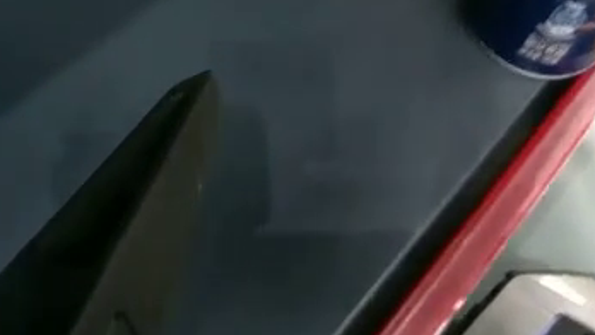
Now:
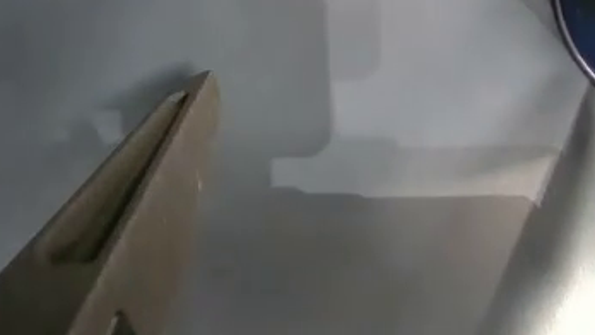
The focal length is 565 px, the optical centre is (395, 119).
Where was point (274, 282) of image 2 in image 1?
[284, 93]
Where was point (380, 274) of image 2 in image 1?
[349, 100]
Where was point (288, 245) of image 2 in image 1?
[296, 75]
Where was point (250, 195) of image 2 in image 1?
[278, 45]
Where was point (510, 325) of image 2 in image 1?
[423, 142]
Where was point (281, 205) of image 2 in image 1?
[296, 54]
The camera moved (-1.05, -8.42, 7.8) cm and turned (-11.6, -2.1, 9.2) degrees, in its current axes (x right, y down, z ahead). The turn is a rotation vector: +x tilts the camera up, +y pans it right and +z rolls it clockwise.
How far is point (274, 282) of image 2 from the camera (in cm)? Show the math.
In image 1: (284, 93)
Lens distortion: small
Without the rotation = (284, 93) rotated by (11.6, 2.1, -9.2) degrees = (291, -6)
Parallax in y = -6 - 282 = -288 px
Pixels from centre = -6 - 119 = -125 px
Depth = (focal length * move down - pixels from centre * move ahead) / parallax = (565 * (-8.42) - (-125) * 7.8) / (-288) = (-4757.3 - (-975)) / (-288) = -3782.3 / (-288) = 13.1 cm
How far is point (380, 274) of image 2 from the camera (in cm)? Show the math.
In image 1: (349, 100)
Lens distortion: small
Without the rotation = (349, 100) rotated by (11.6, 2.1, -9.2) degrees = (357, -10)
Parallax in y = -10 - 274 = -284 px
Pixels from centre = -10 - 119 = -129 px
Depth = (focal length * move down - pixels from centre * move ahead) / parallax = (565 * (-8.42) - (-129) * 7.8) / (-284) = (-4757.3 - (-1006.2)) / (-284) = -3751.1 / (-284) = 13.2 cm
